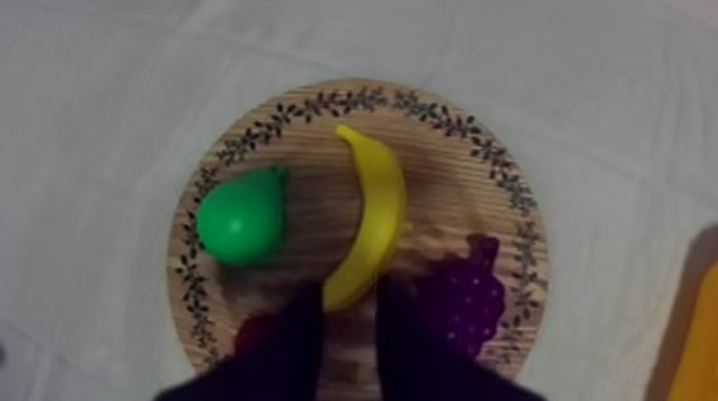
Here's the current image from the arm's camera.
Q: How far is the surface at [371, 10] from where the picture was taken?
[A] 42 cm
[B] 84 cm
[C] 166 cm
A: A
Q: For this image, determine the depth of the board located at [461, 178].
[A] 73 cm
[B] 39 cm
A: B
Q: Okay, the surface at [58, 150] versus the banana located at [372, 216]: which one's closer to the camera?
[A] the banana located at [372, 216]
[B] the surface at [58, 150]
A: A
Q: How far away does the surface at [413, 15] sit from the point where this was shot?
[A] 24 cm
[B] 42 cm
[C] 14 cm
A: B
